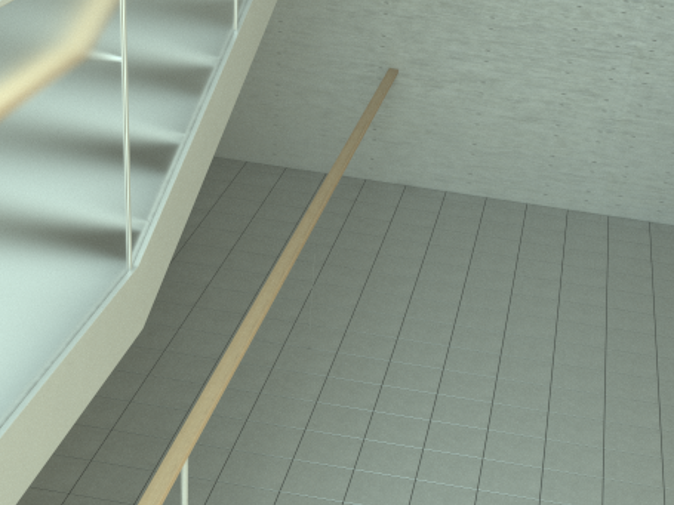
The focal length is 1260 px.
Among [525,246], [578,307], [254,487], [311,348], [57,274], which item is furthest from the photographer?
[525,246]

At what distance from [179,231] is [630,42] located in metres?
5.80

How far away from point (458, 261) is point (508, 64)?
1715 millimetres

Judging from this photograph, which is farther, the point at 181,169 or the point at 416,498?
the point at 416,498

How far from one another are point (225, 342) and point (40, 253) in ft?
13.6

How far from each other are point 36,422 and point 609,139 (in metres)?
7.27

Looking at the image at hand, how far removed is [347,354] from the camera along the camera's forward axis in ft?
25.2

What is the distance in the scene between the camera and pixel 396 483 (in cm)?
637

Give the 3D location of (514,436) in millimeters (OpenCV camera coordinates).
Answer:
(977, 981, 6925)

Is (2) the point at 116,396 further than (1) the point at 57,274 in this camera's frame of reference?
Yes

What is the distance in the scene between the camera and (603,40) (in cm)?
989

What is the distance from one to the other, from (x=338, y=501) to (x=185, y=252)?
3.14 metres

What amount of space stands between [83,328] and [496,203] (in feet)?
22.0

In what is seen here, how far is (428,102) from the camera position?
1029 cm

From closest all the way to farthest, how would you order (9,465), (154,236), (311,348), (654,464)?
1. (9,465)
2. (154,236)
3. (654,464)
4. (311,348)

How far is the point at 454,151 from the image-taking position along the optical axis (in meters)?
10.4

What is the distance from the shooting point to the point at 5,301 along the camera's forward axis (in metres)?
3.35

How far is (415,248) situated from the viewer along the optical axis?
934 cm

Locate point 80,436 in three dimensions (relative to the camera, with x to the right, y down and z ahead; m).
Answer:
(-1.33, 0.93, 6.55)

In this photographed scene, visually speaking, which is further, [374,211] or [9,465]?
[374,211]

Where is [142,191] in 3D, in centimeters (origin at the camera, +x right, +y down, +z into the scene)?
(-65, -19, 447)

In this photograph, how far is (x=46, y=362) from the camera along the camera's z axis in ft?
12.1

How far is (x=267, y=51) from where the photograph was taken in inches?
409
